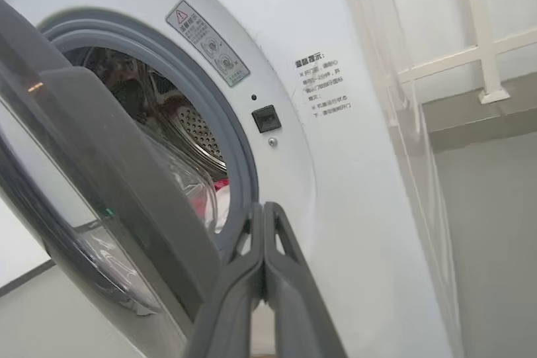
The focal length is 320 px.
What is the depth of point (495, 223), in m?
0.635
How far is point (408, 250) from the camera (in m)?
0.272
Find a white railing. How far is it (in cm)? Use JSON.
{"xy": [489, 46], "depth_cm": 81.1}
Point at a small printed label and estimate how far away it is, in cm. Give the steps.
Position in the image: (192, 26)
Edges: (174, 8), (243, 79)
Apparent size = √((243 - 174)² + (79 - 8)²) = 99 px
Physical size ≈ 8.2 cm
Depth = focal length × physical size / apparent size = 320 × 8.2 / 99 = 26.5 cm
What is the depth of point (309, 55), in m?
0.227
